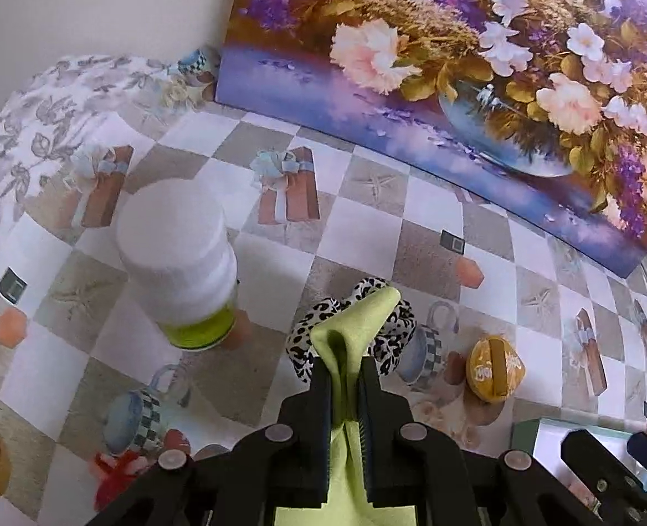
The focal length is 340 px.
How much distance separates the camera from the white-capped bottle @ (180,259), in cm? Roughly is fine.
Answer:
13 centimetres
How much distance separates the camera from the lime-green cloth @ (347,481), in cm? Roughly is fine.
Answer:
11 centimetres
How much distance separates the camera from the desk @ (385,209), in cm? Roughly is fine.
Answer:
30 centimetres
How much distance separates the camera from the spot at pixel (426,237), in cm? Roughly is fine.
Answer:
30 centimetres
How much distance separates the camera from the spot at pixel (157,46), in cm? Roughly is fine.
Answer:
37 centimetres
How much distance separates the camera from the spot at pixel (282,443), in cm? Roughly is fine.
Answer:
7 centimetres
